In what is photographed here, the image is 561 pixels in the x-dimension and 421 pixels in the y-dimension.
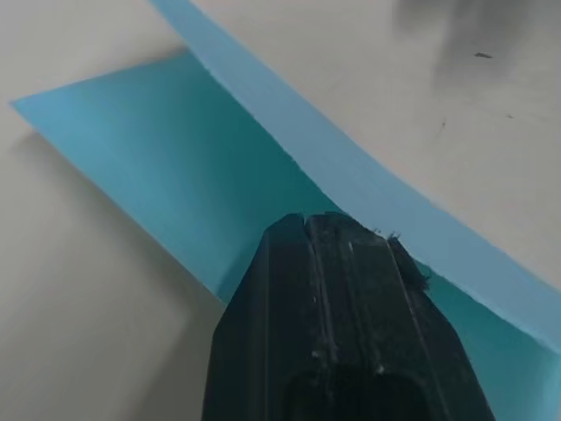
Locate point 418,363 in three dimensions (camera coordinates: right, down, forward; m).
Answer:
(0.017, 0.019, 0.058)

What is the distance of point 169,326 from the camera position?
4.03 inches

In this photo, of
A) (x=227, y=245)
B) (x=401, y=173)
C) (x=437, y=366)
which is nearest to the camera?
(x=437, y=366)

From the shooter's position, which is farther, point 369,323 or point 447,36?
point 447,36

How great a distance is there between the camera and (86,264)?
107 millimetres

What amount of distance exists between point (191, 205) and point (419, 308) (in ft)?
0.169

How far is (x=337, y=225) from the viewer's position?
7.8 cm

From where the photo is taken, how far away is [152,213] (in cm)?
9.7

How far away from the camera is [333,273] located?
66 millimetres

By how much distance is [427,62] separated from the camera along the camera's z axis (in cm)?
16.6

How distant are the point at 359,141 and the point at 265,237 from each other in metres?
0.076

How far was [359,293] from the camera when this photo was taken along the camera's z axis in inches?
2.52

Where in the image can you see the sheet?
[172,142]

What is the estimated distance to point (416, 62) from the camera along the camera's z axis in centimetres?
16.4

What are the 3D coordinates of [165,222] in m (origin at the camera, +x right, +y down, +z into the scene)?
(-0.024, 0.002, 0.096)

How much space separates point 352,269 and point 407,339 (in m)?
0.012

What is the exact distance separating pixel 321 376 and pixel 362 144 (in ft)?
0.320

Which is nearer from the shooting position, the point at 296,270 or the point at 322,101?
the point at 296,270
